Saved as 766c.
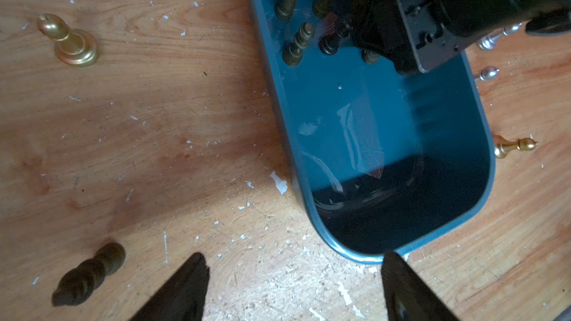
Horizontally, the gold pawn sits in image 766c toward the left.
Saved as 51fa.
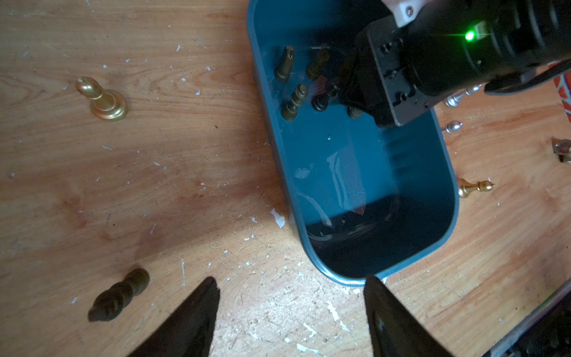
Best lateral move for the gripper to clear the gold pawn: right.
